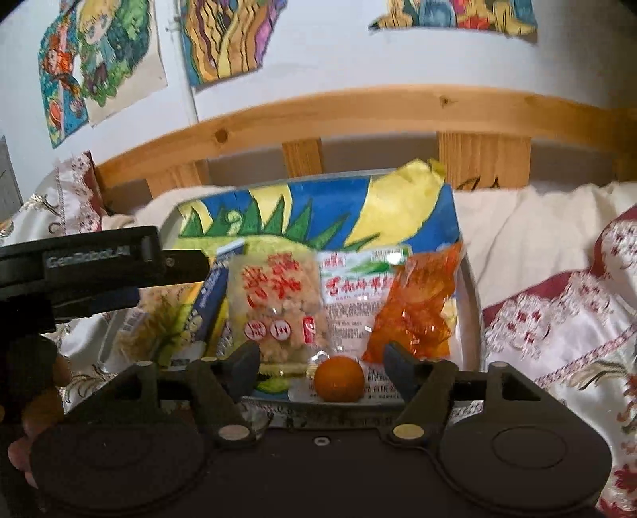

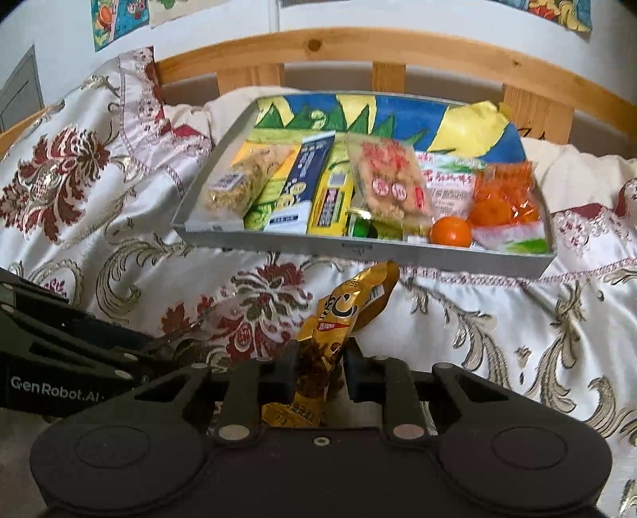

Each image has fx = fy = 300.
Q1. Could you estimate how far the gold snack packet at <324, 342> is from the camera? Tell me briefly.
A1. Around 13.3 centimeters.

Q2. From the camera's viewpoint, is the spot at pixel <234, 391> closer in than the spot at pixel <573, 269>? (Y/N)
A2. Y

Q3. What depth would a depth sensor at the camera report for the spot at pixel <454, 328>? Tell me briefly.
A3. 18.6 centimeters.

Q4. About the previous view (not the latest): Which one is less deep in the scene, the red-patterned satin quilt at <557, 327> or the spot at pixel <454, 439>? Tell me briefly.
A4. Going with the spot at pixel <454, 439>.

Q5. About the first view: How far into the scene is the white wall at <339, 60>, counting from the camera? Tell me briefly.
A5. Estimated at 31.8 centimeters.

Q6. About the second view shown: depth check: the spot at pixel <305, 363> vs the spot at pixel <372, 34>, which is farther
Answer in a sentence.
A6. The farther one is the spot at pixel <372, 34>.

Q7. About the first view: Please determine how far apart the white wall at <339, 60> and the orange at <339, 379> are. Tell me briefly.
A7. Best guess: 37.4 centimeters.

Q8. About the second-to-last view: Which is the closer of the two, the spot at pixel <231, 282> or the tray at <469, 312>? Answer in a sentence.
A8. The tray at <469, 312> is closer to the camera.

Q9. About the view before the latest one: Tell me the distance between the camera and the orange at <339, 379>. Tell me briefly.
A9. About 17.8 centimeters from the camera.

